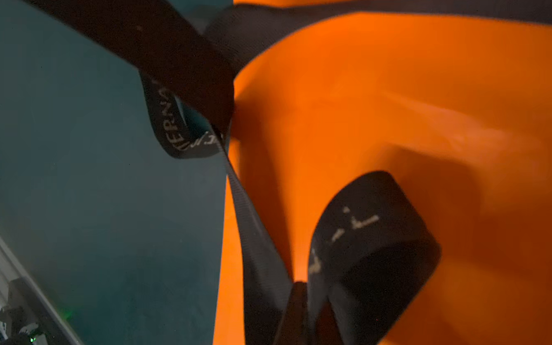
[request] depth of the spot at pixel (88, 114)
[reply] About 10.6 inches
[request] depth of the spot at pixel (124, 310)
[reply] About 10.5 inches
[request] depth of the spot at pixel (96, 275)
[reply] About 11.4 inches
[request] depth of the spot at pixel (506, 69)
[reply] About 3.0 inches
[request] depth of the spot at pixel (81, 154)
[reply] About 11.2 inches
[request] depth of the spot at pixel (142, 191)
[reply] About 9.2 inches
